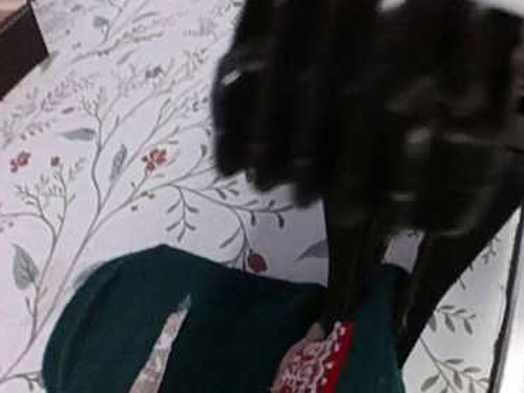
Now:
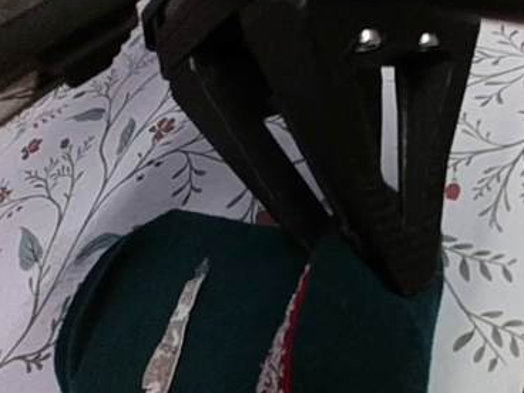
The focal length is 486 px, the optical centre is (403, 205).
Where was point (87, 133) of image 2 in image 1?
[78, 153]
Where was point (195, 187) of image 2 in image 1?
[189, 224]
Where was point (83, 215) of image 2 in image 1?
[78, 240]
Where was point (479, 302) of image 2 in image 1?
[443, 350]
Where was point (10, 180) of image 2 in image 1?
out of view
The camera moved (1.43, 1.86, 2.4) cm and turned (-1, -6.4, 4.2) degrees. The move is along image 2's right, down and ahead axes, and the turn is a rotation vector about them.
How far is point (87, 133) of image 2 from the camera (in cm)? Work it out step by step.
Match in image 1: (78, 153)
Lens distortion: too large to triangulate
Depth by eye ≈ 22.5 cm
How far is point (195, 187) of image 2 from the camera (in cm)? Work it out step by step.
Match in image 1: (189, 224)
Lens distortion: too large to triangulate
Depth by eye ≈ 19.0 cm
